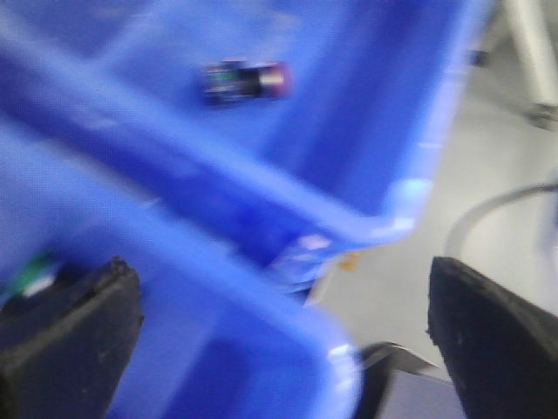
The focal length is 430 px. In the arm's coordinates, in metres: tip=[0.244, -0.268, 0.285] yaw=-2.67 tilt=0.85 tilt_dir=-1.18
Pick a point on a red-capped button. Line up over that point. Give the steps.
Red-capped button: at (247, 81)
Going straight down, the gripper lands at: (235, 383)
Offset right in the image ≈ -0.008 m, after correcting for the viewing angle (in raw pixels, the point is right of the landing spot)
Offset up in the image ≈ 0.251 m
Image right, in the arm's axes = (cos(yaw), sin(yaw)) = (cos(-2.67), sin(-2.67)) = (-0.891, -0.454)
Image up, in the arm's axes = (-sin(yaw), cos(yaw)) = (0.454, -0.891)
Move = offset right · image right + offset up · image up = -0.008 · (-0.891, -0.454) + 0.251 · (0.454, -0.891) = (0.121, -0.220) m
New position = tip + move = (0.244, -0.268) + (0.121, -0.220) = (0.365, -0.488) m
Length of the move = √(0.121² + (-0.220)²) = 0.251 m
Lined up already (within 0.02 m)? 0.251 ≥ 0.02, so no
